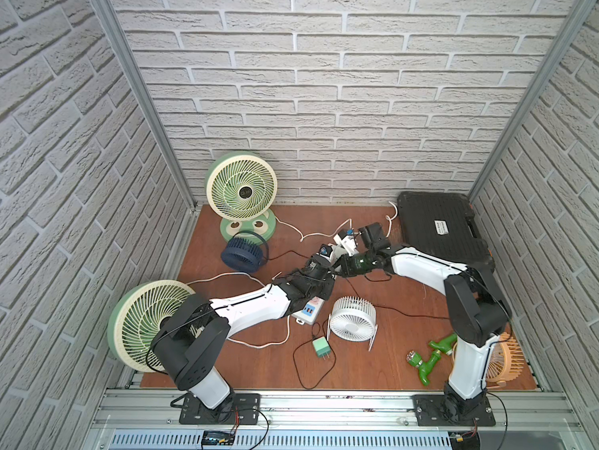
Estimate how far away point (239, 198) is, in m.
0.939
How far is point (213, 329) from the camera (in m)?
0.448
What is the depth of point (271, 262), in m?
1.055
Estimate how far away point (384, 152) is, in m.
1.075
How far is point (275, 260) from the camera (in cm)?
104.6
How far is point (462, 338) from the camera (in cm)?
54.4
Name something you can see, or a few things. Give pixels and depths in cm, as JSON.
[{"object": "green usb charger", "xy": [321, 342], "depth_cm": 85.0}, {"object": "small white desk fan", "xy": [353, 318], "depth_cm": 78.7}, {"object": "black usb cable", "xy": [312, 340], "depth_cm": 84.9}, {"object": "black tool case", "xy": [444, 222], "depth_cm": 107.7}, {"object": "small navy blue fan", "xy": [239, 254], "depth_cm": 92.2}, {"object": "white fan cable", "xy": [207, 276], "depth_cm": 101.0}]
